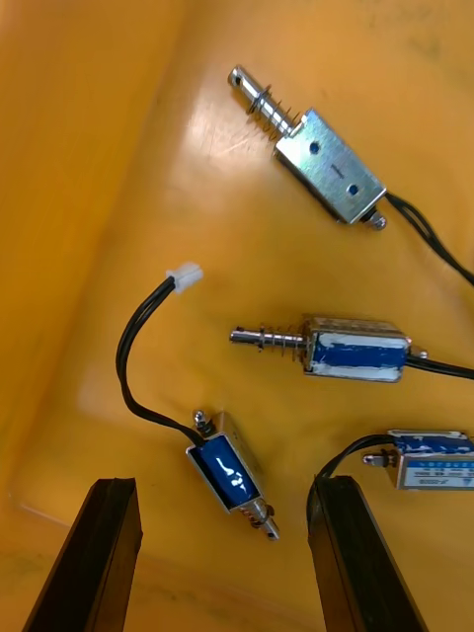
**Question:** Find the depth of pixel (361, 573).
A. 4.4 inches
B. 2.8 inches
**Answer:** B. 2.8 inches

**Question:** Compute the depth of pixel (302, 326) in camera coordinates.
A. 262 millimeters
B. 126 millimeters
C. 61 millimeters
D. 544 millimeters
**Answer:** B. 126 millimeters

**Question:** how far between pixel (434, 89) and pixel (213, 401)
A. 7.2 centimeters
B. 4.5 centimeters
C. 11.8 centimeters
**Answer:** C. 11.8 centimeters

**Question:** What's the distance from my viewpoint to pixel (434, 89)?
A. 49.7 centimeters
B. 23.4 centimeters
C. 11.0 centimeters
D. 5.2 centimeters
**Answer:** C. 11.0 centimeters

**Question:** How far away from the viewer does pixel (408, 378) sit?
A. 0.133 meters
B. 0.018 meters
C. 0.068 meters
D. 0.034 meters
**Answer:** A. 0.133 meters

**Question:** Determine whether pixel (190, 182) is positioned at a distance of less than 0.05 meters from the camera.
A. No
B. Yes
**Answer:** A. No

